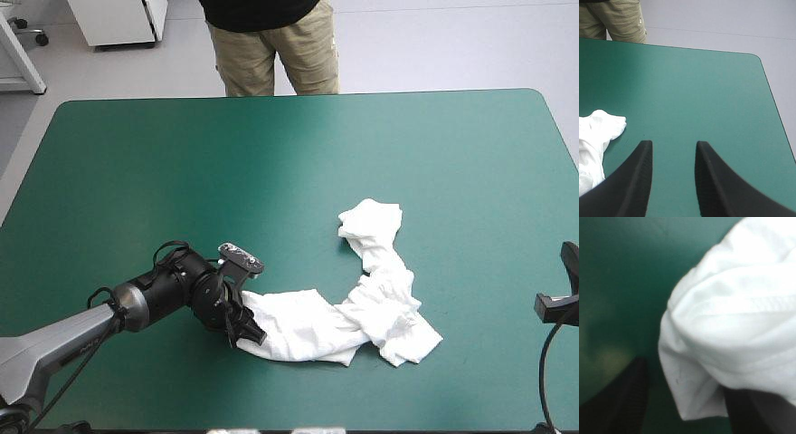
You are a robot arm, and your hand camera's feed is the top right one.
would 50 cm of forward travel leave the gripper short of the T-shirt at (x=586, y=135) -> nope
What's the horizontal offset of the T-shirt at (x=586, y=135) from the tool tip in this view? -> Looks like 17.6 cm to the left.
